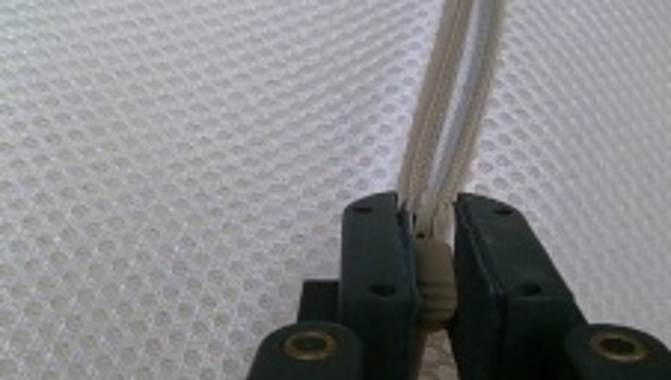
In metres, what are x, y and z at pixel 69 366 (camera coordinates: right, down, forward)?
(-0.049, 0.033, 0.121)

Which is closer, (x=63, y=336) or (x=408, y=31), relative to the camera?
(x=63, y=336)

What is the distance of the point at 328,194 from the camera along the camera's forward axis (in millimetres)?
142

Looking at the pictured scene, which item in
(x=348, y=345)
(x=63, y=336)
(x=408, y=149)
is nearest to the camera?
(x=348, y=345)

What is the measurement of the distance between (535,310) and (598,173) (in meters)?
0.09

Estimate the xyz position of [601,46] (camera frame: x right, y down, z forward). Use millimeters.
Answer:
(71, -39, 172)

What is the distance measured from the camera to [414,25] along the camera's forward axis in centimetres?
16.6

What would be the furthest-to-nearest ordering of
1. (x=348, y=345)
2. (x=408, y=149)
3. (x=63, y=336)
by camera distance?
(x=408, y=149), (x=63, y=336), (x=348, y=345)

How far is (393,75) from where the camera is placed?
0.16m

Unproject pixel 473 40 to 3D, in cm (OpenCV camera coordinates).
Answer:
(3.5, -3.7, 16.4)

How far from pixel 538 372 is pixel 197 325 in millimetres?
72

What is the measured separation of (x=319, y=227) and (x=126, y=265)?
4.0cm

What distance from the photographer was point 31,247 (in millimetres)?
129

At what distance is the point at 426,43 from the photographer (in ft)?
0.54

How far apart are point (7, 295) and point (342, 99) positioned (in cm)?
8.1

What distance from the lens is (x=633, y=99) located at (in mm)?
165

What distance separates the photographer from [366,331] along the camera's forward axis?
8.0 cm

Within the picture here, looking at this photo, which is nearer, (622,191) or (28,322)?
(28,322)

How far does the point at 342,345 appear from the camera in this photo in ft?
0.24

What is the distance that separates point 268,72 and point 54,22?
0.157 feet

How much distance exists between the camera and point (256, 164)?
14.3 cm

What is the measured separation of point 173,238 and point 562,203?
0.287ft

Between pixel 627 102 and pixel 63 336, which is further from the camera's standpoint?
pixel 627 102
